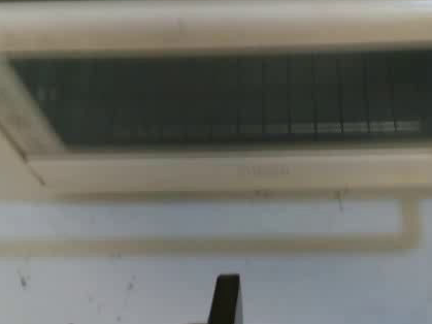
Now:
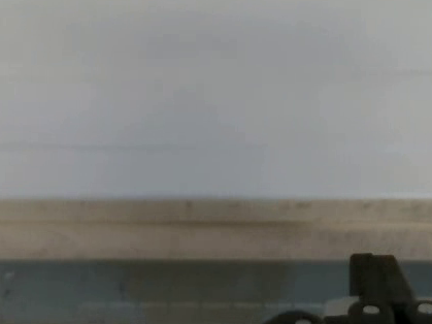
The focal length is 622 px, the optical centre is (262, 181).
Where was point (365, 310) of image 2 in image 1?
on the gripper
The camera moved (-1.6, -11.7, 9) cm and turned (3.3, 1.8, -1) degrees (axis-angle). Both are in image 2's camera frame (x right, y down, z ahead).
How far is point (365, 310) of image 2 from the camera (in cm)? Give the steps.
In image 1: it moves with the camera, so can't triangulate
Depth ≈ 13.7 cm
